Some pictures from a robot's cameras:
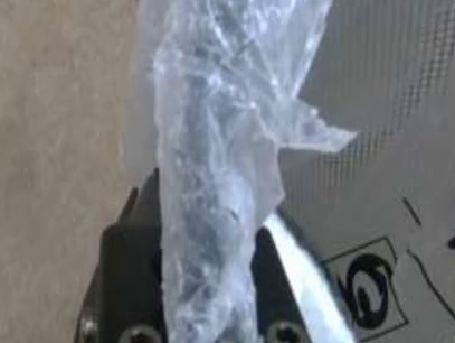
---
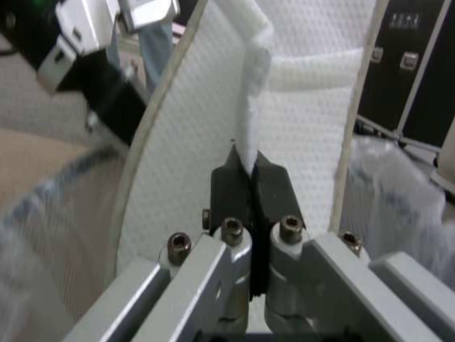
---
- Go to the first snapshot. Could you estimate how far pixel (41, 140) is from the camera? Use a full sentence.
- Judging by eye, pixel (41, 140) is 41.6 centimetres from the camera.
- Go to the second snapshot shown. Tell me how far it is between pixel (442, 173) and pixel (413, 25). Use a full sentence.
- Between pixel (442, 173) and pixel (413, 25), the distance is 103.5 centimetres.
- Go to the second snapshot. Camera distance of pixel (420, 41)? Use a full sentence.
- Pixel (420, 41) has a depth from the camera of 215.7 centimetres.
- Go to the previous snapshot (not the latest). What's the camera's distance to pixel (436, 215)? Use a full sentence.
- From where the picture was taken, pixel (436, 215) is about 25.8 centimetres away.
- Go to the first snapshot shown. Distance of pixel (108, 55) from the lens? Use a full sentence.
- From where the picture was taken, pixel (108, 55) is about 46.8 centimetres away.
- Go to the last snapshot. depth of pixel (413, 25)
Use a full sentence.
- The distance between the lens and pixel (413, 25) is 221.0 centimetres.
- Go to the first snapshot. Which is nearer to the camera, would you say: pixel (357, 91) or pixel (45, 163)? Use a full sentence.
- Comparing pixel (357, 91) with pixel (45, 163), the nearer to the camera is pixel (357, 91).
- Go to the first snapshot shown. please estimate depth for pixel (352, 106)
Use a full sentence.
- The z-distance from the camera to pixel (352, 106) is 24.0 centimetres.
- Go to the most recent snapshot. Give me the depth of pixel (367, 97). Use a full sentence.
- The photo places pixel (367, 97) at a depth of 257.7 centimetres.
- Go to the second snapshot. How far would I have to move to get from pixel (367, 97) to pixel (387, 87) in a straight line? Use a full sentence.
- Measured in 3D, the distance from pixel (367, 97) to pixel (387, 87) is 18.9 centimetres.
